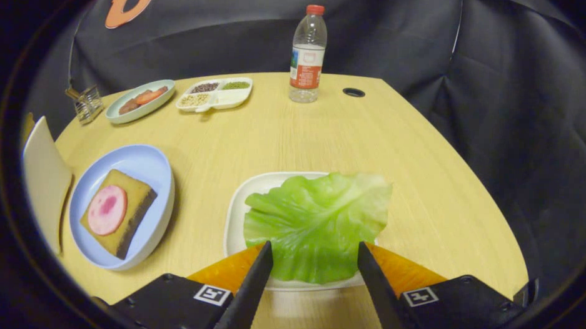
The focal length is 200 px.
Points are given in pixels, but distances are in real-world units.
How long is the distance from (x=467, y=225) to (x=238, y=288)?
25.8cm

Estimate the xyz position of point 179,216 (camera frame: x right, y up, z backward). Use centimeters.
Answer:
(-13.2, -6.8, -19.6)

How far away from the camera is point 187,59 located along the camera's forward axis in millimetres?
559

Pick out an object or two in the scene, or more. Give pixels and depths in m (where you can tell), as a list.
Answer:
- bread (135, 212)
- leafy greens (319, 222): 0.153 m
- white tray (238, 210): 0.204 m
- blue plate (159, 178): 0.221 m

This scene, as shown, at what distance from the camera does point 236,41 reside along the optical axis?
54.4 cm

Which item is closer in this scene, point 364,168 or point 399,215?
point 399,215

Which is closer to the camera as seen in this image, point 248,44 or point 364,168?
point 364,168

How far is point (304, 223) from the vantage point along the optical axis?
0.508ft

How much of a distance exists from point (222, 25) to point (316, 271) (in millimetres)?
772

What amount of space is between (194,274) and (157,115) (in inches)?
17.58

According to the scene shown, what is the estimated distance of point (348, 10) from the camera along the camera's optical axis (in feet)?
1.518

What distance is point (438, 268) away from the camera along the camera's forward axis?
0.442 feet

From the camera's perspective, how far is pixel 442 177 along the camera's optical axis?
23.7 centimetres

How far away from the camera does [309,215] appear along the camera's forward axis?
158 mm

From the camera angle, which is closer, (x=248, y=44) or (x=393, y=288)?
(x=393, y=288)

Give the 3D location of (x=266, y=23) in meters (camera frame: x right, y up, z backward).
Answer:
(-0.114, 0.533, -0.504)

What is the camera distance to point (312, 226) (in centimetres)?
15.2

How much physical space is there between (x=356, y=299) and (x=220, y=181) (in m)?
0.209
